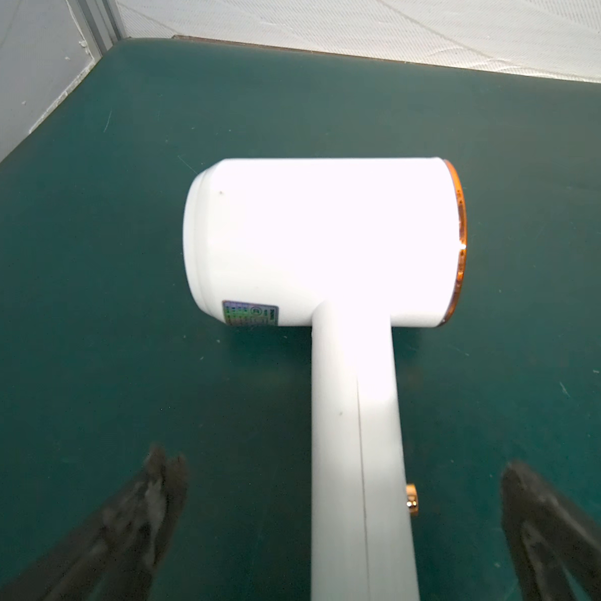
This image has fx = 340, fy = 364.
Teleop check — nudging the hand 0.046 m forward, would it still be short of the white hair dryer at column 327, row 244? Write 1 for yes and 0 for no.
1
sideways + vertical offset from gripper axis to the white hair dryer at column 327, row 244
0.004 m to the left, 0.044 m up
